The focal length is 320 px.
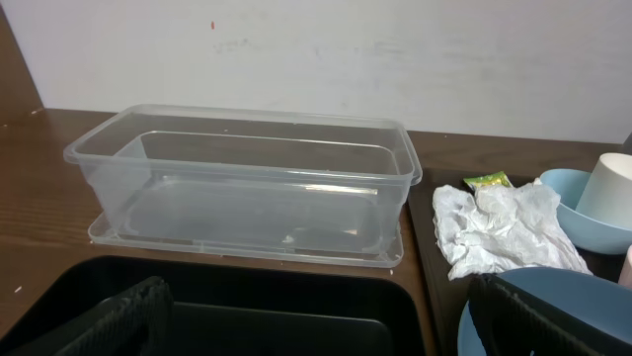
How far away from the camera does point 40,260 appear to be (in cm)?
31.1

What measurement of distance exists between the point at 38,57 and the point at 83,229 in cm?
44.4

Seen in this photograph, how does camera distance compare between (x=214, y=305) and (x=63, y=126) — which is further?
(x=63, y=126)

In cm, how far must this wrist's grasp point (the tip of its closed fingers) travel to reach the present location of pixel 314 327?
19.0

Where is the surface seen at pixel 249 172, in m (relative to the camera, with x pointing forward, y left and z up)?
(0.280, 0.060, 0.005)

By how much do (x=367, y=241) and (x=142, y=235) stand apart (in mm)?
237

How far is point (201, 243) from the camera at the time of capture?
33.2 centimetres

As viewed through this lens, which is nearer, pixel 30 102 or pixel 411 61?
pixel 411 61

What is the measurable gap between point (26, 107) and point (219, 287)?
0.621 metres

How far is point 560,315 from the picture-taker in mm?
66

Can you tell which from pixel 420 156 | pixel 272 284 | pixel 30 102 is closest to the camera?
pixel 272 284

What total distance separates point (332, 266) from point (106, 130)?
0.272 m

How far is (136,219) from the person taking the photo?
329 millimetres

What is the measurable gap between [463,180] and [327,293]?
0.936ft

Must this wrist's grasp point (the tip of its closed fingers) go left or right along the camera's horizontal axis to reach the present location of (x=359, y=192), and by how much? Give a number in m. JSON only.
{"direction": "right", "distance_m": 0.038}

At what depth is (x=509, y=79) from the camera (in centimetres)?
56.9

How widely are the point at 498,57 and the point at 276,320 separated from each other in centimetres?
55.5

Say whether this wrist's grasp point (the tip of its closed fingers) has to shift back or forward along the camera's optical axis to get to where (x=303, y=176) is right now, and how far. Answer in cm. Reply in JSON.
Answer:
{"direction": "forward", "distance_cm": 18.4}

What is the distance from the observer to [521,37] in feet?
1.746

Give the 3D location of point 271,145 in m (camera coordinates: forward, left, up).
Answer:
(0.400, 0.059, 0.041)

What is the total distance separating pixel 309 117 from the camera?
15.18 inches

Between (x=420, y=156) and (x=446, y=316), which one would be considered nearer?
(x=446, y=316)

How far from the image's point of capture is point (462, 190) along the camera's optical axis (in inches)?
17.30

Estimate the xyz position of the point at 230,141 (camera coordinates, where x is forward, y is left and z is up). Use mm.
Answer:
(401, 110, 46)

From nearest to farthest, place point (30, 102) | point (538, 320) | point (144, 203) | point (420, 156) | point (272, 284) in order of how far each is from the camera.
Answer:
point (538, 320) < point (272, 284) < point (144, 203) < point (420, 156) < point (30, 102)

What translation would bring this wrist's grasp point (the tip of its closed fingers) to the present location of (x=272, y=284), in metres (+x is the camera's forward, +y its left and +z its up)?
(0.167, 0.037, -0.053)

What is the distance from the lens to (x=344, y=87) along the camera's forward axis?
1.930 ft
